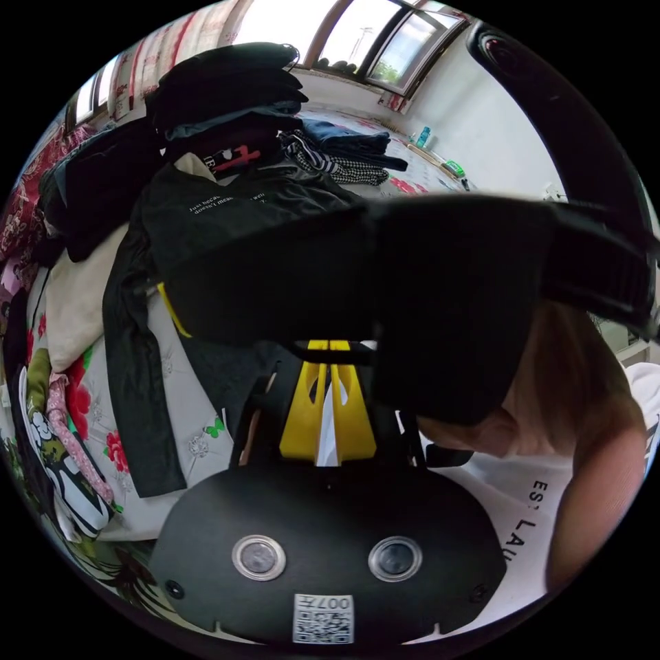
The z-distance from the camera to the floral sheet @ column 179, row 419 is 246 mm.
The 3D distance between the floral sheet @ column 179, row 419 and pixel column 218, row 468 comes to 105 mm.
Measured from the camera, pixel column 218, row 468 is 238 mm away.
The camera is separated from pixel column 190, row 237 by 294 mm.
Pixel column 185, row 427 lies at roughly 246 mm from the camera.
